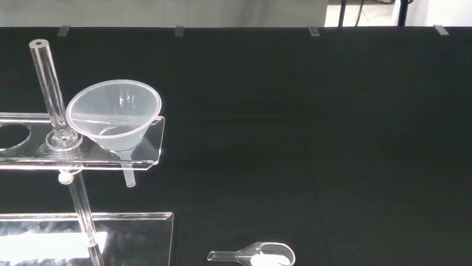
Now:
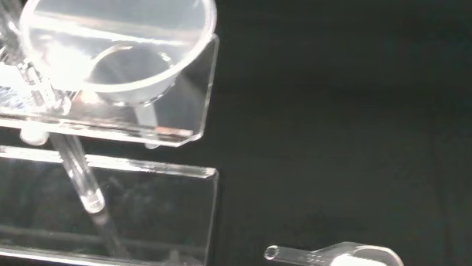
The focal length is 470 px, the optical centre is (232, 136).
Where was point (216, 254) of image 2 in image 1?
[175, 263]
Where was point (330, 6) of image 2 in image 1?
[243, 108]
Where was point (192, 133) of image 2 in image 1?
[153, 161]
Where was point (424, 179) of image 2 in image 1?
[308, 206]
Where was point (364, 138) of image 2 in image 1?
[269, 186]
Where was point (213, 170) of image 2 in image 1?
[170, 213]
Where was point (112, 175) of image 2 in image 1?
[102, 223]
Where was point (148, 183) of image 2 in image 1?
[127, 226]
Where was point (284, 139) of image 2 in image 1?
[217, 191]
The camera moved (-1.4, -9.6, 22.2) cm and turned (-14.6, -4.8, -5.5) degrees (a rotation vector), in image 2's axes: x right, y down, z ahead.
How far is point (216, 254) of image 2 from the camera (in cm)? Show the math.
Match in image 1: (175, 263)
Lens distortion: small
Without the rotation = (175, 263) rotated by (14.6, 4.8, 5.5) degrees = (210, 136)
Disparity in y = 136 - 254 = -118 px
Pixels from centre = 136 - 136 = 0 px
Depth = (focal length · move down - pixels from centre · move ahead) / disparity = (470 · (-9.6) - 0 · 22.2) / (-118) = (-4512 - 0) / (-118) = -4512 / (-118) = 38.2 cm
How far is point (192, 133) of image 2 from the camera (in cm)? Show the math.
Match in image 1: (153, 161)
Lens distortion: small
Without the rotation = (153, 161) rotated by (14.6, 4.8, 5.5) degrees = (196, 34)
Disparity in y = 34 - 133 = -99 px
Pixels from centre = 34 - 136 = -102 px
Depth = (focal length · move down - pixels from centre · move ahead) / disparity = (470 · (-9.6) - (-102) · 22.2) / (-99) = (-4512 - (-2264.4)) / (-99) = -2247.6 / (-99) = 22.7 cm
